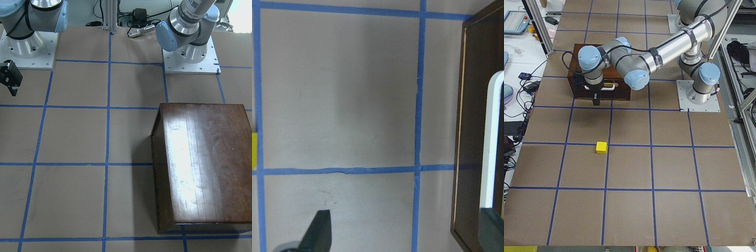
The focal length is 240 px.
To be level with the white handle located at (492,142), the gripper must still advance 9 centimetres.
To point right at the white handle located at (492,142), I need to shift 9 centimetres to the right and 3 centimetres up.
